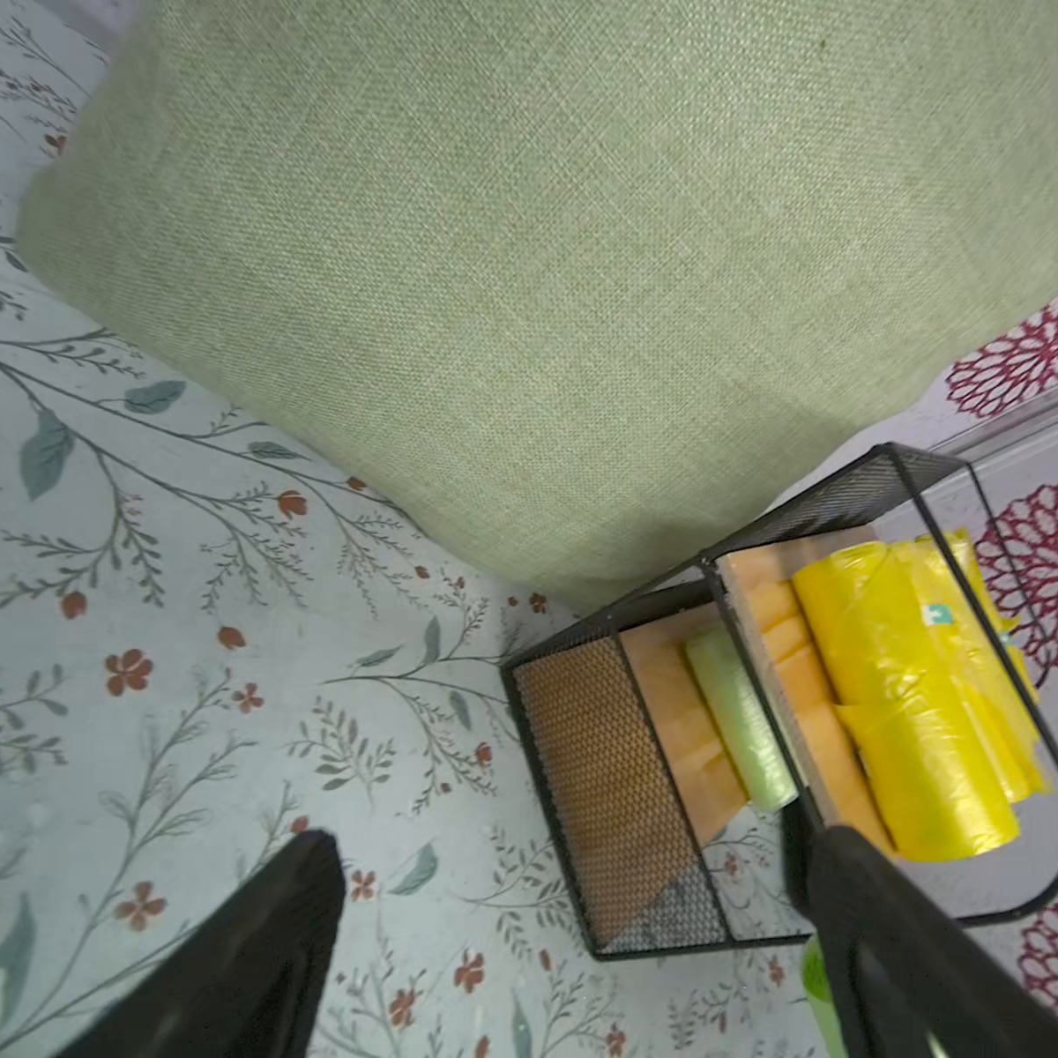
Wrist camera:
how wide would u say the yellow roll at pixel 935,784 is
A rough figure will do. 5 cm
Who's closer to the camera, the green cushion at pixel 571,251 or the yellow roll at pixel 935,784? The green cushion
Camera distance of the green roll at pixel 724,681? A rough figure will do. 46 cm
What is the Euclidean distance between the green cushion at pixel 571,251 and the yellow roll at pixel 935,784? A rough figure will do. 26 cm
